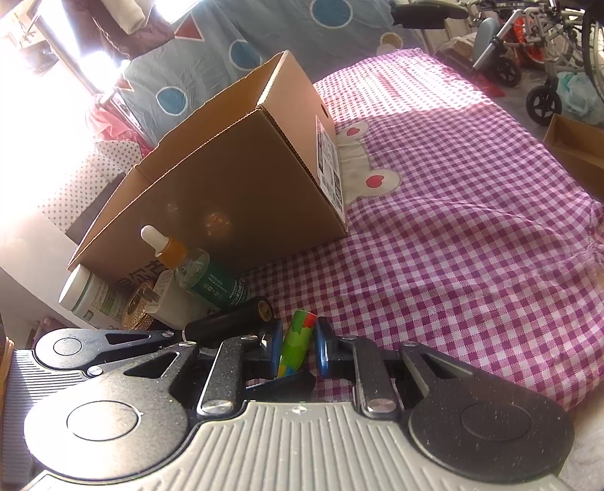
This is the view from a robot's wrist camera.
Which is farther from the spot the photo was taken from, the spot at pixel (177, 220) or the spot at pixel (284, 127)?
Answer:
The spot at pixel (177, 220).
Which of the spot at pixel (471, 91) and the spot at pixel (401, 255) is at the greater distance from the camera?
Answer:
The spot at pixel (471, 91).
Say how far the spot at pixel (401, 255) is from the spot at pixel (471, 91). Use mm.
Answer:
~211 millimetres.
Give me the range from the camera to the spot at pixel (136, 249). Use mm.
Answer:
~208 millimetres.
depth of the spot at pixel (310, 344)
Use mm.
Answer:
~138 millimetres.
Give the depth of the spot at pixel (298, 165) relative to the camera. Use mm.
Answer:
~148 millimetres.
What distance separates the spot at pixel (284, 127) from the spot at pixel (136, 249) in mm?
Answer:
~159 millimetres.
